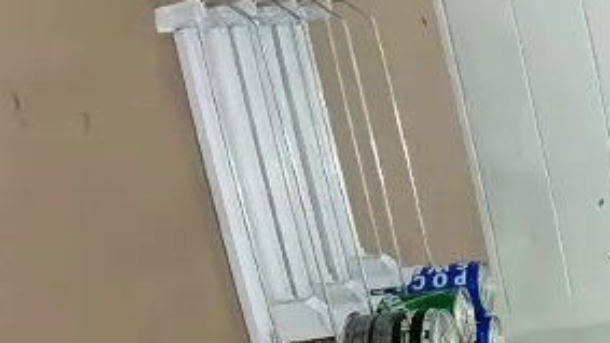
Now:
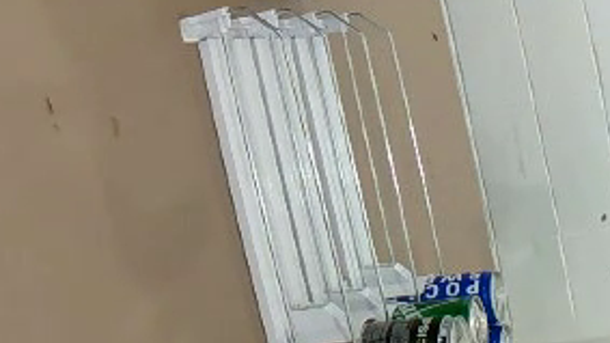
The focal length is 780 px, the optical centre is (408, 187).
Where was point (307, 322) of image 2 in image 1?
[289, 316]
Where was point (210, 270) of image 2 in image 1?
[187, 265]
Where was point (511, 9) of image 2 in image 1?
out of view
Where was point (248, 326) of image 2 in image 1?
[229, 322]
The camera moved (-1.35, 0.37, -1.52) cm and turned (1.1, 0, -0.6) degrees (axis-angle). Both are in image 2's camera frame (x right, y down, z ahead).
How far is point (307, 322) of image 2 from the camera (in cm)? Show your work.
In image 1: (289, 316)
Lens distortion: small
With the camera's turn undone = (289, 316) rotated by (-1.1, 0, 0.6) degrees = (287, 330)
Parallax in x = 287 − 307 = -20 px
Pixels from centre = 287 − 408 = -121 px
Depth = (focal length × move right − pixels from centre × move ahead) ÷ parallax = (780 × (-1.35) − (-121) × (-1.52)) ÷ (-20) = (-1053 − 183.92) ÷ (-20) = -1236.92 ÷ (-20) = 61.8 cm
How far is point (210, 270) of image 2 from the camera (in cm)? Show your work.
In image 1: (187, 265)
Lens distortion: too large to triangulate
Depth ≈ 54.9 cm
